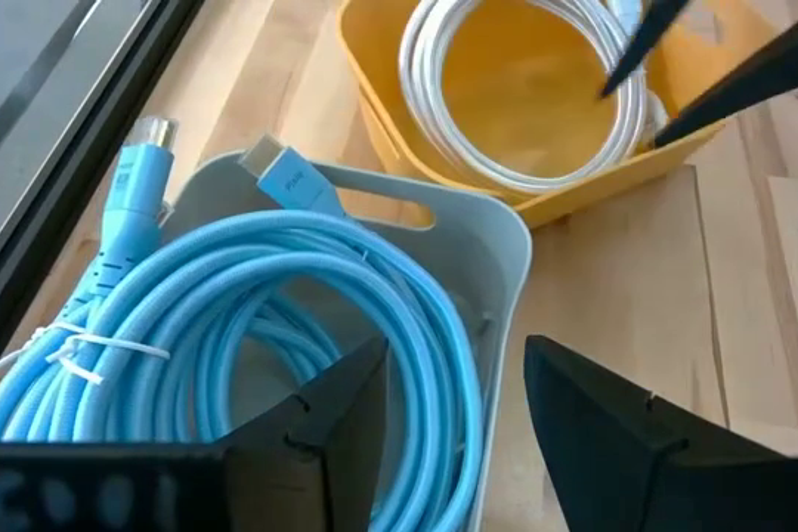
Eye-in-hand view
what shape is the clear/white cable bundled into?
a round loop
can u tell if the grey bin near (503, 296) is left or right of gripper
Right
If we only count the gripper's forward direction, how far is the grey bin near (503, 296) from the fingertips (cm)?
8.4 cm
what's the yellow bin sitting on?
The yellow bin is on a wooden surface.
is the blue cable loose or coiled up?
coiled up and tied
